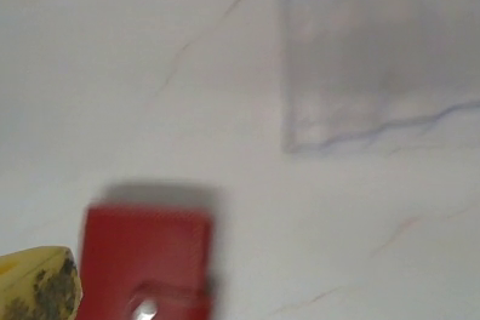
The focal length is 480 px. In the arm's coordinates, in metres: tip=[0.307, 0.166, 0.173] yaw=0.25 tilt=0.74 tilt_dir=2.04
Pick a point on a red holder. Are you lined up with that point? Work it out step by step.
Red holder: pixel (144, 312)
Spot straight below the gripper: (371, 243)
Gap right in the image ≈ -0.115 m
Gap up in the image ≈ -0.035 m
Image right, in the arm's axes = (cos(yaw), sin(yaw)) = (cos(0.25), sin(0.25)) = (0.969, 0.247)
Image up, in the arm's axes = (-sin(yaw), cos(yaw)) = (-0.247, 0.969)
Move = gap right · image right + gap up · image up = -0.115 · (0.969, 0.247) + (-0.035) · (-0.247, 0.969) = (-0.103, -0.062) m
New position = tip + move = (0.307, 0.166) + (-0.103, -0.062) = (0.204, 0.104) m
Length of the move = √((-0.103)² + (-0.062)²) = 0.120 m
Lined up (within 0.02 m)? 0.120 ≥ 0.02, so no
